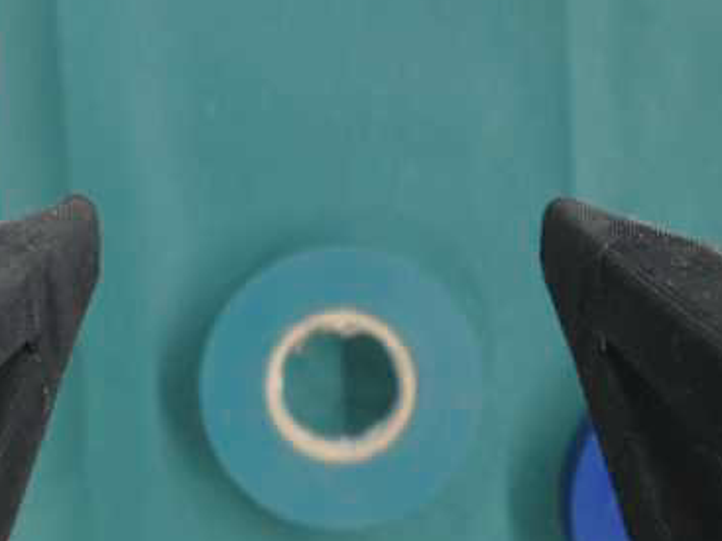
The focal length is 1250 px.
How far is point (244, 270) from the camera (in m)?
0.334
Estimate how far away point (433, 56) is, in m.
0.339
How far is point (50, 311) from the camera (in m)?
0.146
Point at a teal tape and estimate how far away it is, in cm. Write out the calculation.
Location: (309, 488)
Endpoints: (341, 248), (341, 528)
Size in the image = 528 - 248 = 280 px
True size: about 6.9 cm
Distance = focal length * true size / size in the image = 1250 * 6.9 / 280 = 30.8 cm
